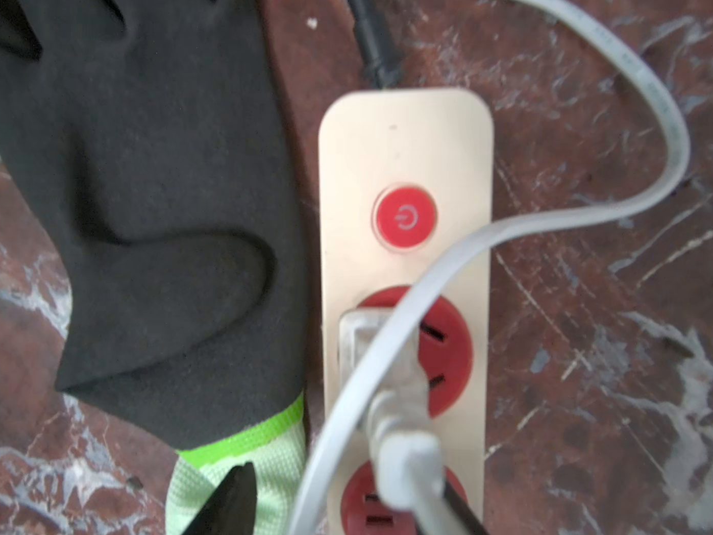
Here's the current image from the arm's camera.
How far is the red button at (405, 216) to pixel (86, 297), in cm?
10.6

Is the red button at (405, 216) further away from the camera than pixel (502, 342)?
No

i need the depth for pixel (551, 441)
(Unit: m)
0.129

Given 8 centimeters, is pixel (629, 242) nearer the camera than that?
No

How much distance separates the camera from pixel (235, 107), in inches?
4.2

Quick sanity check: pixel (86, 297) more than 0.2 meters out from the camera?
No

